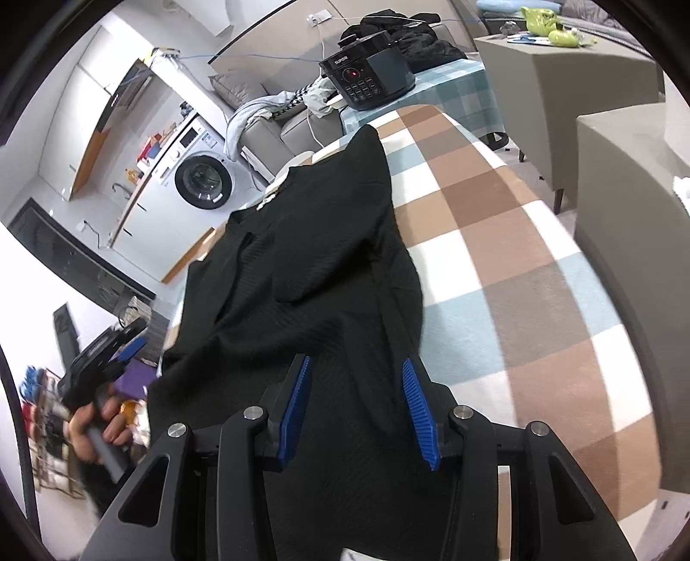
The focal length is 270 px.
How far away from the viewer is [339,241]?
270 millimetres

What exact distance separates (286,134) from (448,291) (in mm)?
1675

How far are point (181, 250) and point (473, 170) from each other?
2.947m

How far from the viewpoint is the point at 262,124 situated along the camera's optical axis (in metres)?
1.348

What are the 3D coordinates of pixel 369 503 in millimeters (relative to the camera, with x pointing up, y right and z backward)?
(-144, 11, -141)

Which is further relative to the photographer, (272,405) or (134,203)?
(134,203)

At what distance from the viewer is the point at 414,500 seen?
129 mm

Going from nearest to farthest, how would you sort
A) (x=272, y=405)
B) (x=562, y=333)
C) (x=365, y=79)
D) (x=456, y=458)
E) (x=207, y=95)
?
1. (x=456, y=458)
2. (x=272, y=405)
3. (x=562, y=333)
4. (x=365, y=79)
5. (x=207, y=95)

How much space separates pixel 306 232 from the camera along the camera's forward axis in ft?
1.049

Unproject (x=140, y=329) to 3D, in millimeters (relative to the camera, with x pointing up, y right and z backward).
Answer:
(-39, -246, -230)

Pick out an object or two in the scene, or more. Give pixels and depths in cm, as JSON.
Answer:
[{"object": "checked cloth", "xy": [496, 242], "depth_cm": 19.8}, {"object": "black pressure cooker", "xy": [367, 74], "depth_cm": 67.2}]

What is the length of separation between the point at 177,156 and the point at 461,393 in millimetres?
2304

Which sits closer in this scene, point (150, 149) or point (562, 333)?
point (562, 333)

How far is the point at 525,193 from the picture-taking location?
0.672 feet

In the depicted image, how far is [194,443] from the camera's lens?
6.5 cm

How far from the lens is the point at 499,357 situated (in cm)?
15.5

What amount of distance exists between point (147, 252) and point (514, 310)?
10.947 feet

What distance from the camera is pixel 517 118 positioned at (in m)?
0.539
